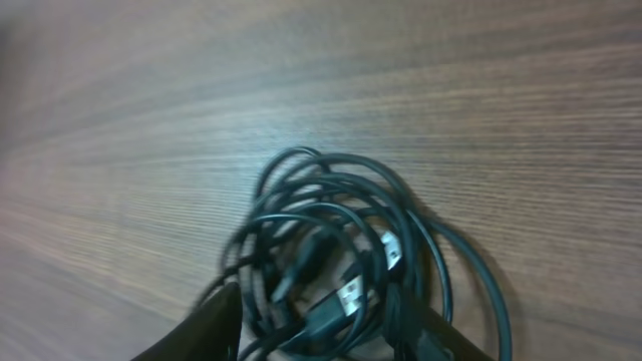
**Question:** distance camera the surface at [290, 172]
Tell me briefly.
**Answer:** The camera sees the surface at [290, 172] at a depth of 18.0 centimeters.

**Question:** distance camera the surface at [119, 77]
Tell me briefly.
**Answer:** The camera sees the surface at [119, 77] at a depth of 32.2 centimeters.

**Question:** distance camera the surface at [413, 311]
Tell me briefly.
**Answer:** The camera sees the surface at [413, 311] at a depth of 7.3 centimeters.

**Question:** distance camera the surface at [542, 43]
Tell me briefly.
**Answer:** The camera sees the surface at [542, 43] at a depth of 12.9 centimeters.

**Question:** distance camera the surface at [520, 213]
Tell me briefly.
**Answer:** The camera sees the surface at [520, 213] at a depth of 12.2 centimeters.

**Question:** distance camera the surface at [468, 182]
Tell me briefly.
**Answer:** The camera sees the surface at [468, 182] at a depth of 13.3 centimeters.

